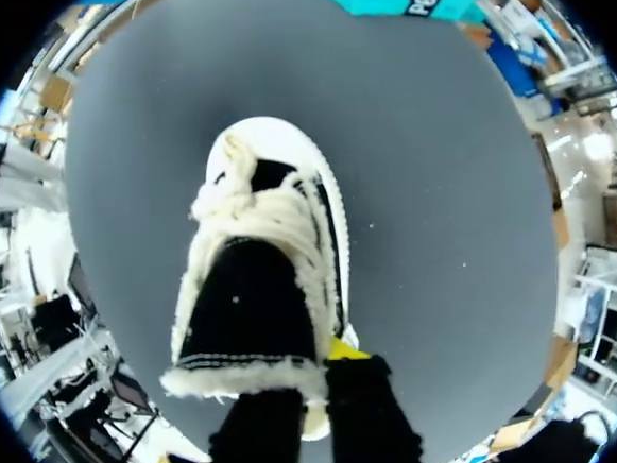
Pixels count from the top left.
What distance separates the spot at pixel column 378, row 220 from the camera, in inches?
7.4
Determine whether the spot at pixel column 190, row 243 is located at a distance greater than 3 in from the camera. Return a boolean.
true
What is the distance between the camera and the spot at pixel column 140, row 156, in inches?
7.2
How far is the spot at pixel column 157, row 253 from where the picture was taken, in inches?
7.3
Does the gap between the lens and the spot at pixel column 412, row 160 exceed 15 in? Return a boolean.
false
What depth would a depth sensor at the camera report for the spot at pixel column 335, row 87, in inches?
7.3
